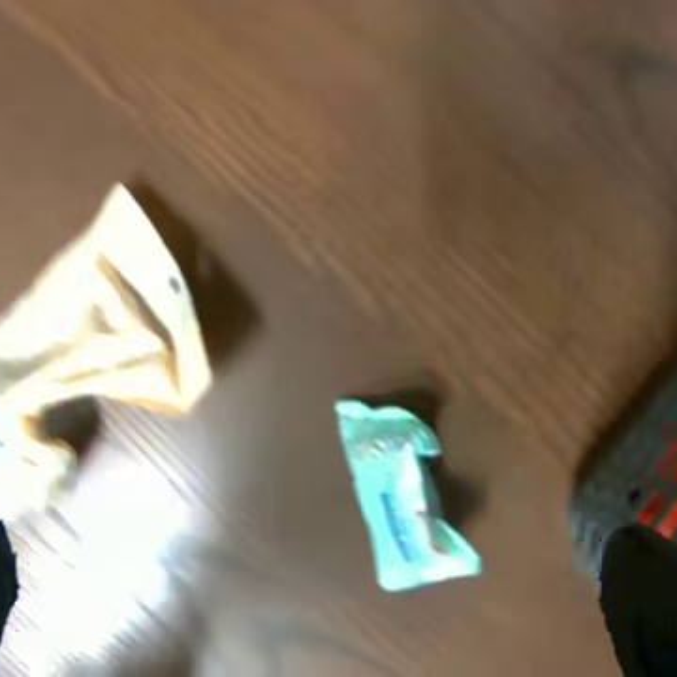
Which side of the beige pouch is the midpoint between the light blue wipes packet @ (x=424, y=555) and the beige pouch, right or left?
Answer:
right
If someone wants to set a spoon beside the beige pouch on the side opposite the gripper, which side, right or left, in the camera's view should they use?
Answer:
left
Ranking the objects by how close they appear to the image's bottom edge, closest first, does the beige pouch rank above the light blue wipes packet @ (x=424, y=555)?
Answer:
no
